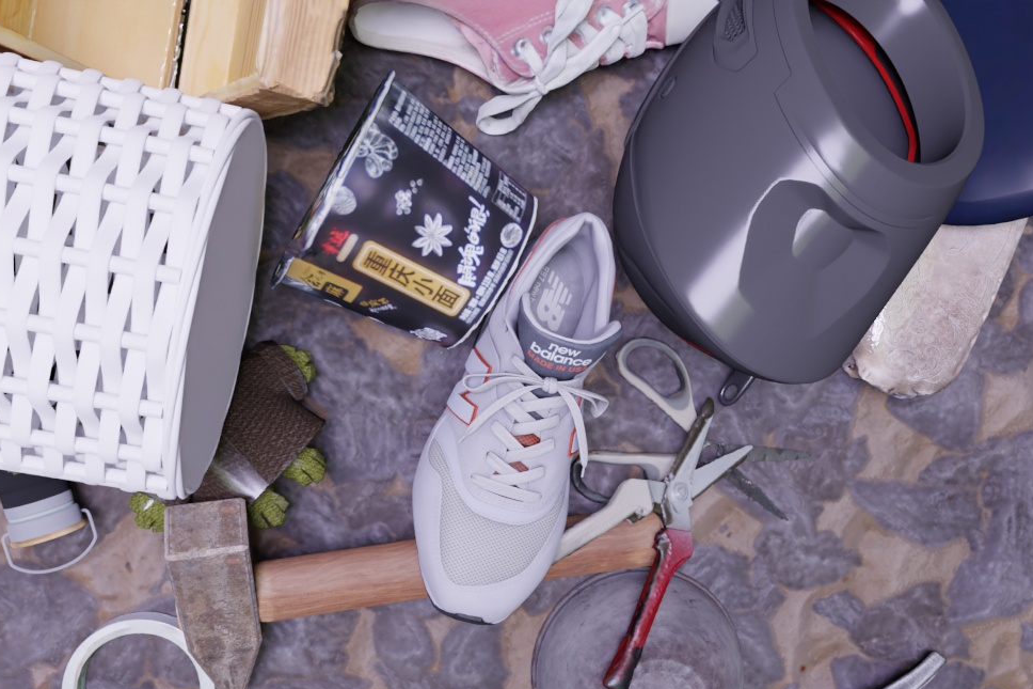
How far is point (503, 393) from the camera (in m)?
0.491
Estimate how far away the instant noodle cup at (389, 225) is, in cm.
56.4
